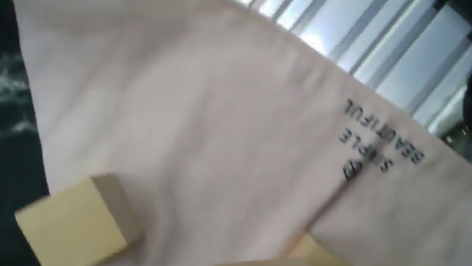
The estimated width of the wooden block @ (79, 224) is 8 centimeters.
